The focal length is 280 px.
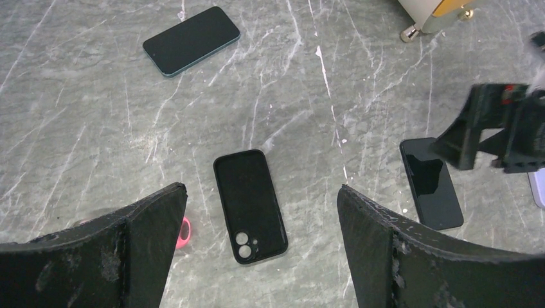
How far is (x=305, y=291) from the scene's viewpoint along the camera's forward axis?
1.234 feet

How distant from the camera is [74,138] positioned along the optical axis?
1.261 ft

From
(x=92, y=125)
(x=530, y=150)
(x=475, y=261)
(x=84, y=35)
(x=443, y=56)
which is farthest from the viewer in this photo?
(x=443, y=56)

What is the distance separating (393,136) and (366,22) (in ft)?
0.735

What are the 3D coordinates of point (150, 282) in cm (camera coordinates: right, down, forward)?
(-4.7, 4.9, 10.6)

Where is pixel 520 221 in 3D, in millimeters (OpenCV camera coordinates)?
(408, 108, 450)

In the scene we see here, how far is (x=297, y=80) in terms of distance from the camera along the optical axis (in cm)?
45.8

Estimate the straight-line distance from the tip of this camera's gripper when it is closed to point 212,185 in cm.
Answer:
25.9

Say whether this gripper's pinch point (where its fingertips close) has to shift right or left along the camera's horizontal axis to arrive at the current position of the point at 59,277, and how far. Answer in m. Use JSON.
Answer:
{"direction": "left", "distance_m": 0.041}

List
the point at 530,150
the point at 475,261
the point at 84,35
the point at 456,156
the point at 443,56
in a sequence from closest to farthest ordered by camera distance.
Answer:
the point at 475,261 → the point at 530,150 → the point at 456,156 → the point at 84,35 → the point at 443,56

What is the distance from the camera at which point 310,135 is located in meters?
0.436

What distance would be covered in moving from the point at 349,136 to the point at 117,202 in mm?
353

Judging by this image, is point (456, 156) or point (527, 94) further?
point (456, 156)

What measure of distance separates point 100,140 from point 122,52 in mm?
145

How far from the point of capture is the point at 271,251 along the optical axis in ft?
1.245

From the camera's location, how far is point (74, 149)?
381 millimetres

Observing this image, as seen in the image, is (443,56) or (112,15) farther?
(443,56)

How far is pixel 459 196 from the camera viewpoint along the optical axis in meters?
0.446

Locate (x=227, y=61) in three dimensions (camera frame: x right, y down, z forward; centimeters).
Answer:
(-7.2, -15.2, 44.9)

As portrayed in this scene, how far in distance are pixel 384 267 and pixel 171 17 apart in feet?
1.633

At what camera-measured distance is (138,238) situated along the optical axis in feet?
0.313

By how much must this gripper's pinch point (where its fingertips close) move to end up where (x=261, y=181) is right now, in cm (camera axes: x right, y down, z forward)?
(-0.9, 1.9, 25.2)

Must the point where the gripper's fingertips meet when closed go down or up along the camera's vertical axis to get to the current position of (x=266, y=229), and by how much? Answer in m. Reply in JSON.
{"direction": "down", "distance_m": 0.085}

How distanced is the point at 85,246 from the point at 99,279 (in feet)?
0.040

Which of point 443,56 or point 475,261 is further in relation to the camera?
point 443,56

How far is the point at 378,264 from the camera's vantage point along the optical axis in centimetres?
9.2
